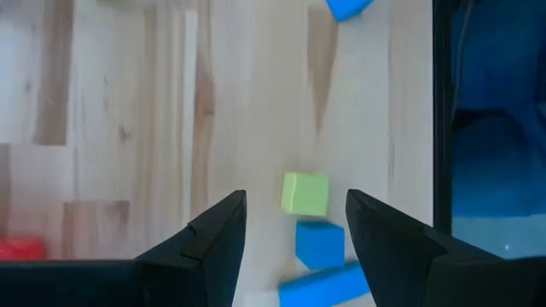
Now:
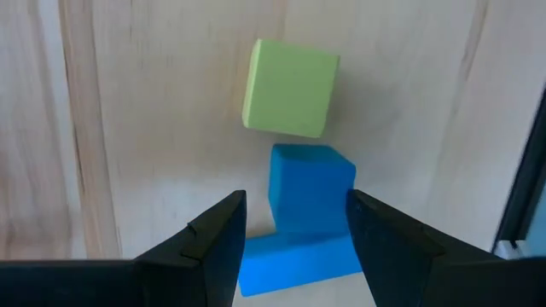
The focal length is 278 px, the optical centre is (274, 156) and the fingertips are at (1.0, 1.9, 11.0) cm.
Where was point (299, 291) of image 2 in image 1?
out of view
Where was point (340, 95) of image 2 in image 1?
[332, 198]
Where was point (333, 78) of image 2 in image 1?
[328, 188]
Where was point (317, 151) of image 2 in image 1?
[324, 225]
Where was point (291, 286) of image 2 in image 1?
out of view
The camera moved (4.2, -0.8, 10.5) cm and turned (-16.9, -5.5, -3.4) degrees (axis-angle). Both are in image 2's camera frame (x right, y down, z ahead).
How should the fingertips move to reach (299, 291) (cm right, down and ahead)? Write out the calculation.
Same point in image 1: out of view, so can't triangulate
Depth: about 15.8 cm
Right of the camera = (x - centre x) * depth / focal length = (299 - 274) * 15.8 / 278 = 1.4 cm
Down from the camera = (y - centre y) * depth / focal length = (291 - 156) * 15.8 / 278 = 7.7 cm
From the fingertips = (right, down, depth) - fingertips = (1.4, 7.7, 15.8) - (1.0, 1.9, 11.0) = (0.4, 5.8, 4.8) cm
Between the fingers? no
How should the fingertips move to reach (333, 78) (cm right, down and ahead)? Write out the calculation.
Same point in image 1: (328, 188)
Lens distortion: small
With the camera's turn undone = (328, 188) rotated by (16.9, 5.5, 3.4) degrees = (357, 109)
Shift in y = 109 - 78 = 31 px
Pixels from centre = 109 - 156 = -47 px
Depth = (focal length * move down - pixels from centre * move ahead) / shift = (278 * (-0.8) - (-47) * 10.5) / 31 = (-222.4 - (-493.5)) / 31 = 271.1 / 31 = 8.7 cm
Right of the camera = (x - centre x) * depth / focal length = (333 - 274) * 8.7 / 278 = 1.8 cm
Down from the camera = (y - centre y) * depth / focal length = (78 - 156) * 8.7 / 278 = -2.4 cm
From the fingertips = (right, down, depth) - fingertips = (1.8, -2.4, 8.7) - (1.0, 1.9, 11.0) = (0.8, -4.3, -2.3) cm
Between the fingers? no
